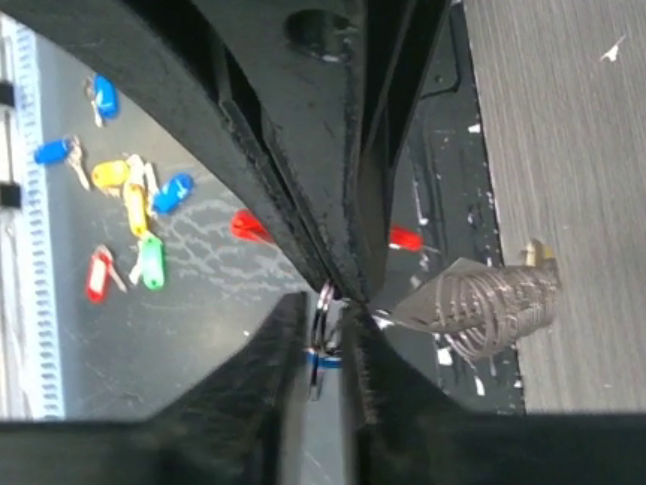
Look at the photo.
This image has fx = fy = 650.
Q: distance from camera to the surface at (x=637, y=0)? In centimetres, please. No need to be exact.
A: 45
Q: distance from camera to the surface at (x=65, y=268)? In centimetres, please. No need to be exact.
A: 68
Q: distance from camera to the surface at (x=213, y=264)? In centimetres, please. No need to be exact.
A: 60
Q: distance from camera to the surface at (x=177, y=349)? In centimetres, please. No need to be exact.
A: 61
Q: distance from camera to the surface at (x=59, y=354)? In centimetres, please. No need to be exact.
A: 68
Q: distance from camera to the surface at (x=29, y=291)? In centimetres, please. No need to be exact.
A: 70
